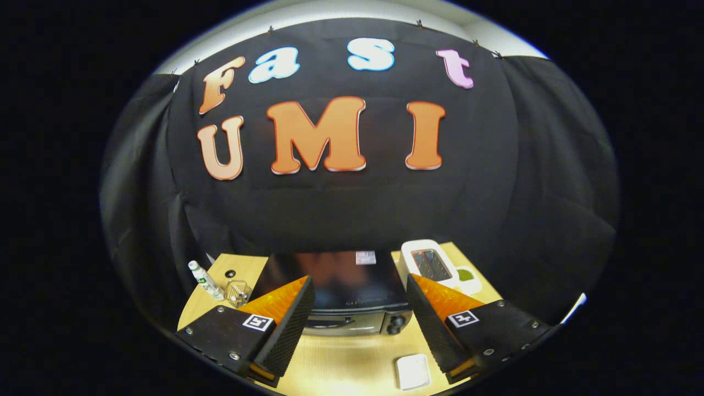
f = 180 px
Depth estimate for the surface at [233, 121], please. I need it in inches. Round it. 21 in.
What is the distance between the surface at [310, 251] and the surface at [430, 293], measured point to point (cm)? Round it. 74 cm.
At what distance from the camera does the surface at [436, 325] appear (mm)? 69 mm.
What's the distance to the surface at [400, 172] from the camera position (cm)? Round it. 65 cm.
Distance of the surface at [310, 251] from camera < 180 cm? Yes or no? Yes.
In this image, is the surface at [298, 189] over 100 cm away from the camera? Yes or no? No.
